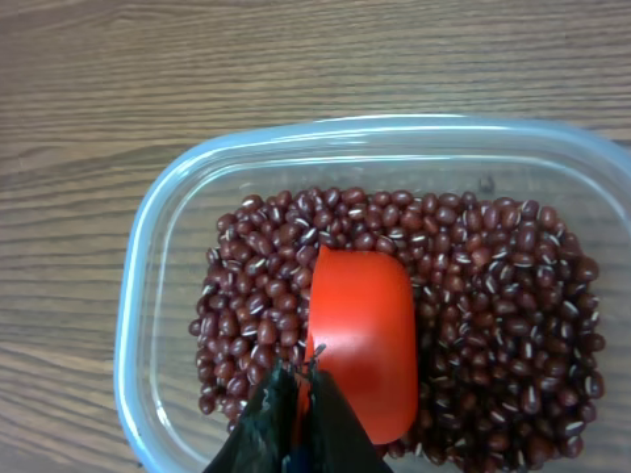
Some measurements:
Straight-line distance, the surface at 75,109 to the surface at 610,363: 30.1 centimeters.
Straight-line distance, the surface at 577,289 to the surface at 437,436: 6.3 centimeters.
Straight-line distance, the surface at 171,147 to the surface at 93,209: 5.8 centimeters.
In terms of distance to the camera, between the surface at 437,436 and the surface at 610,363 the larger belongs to the surface at 610,363.
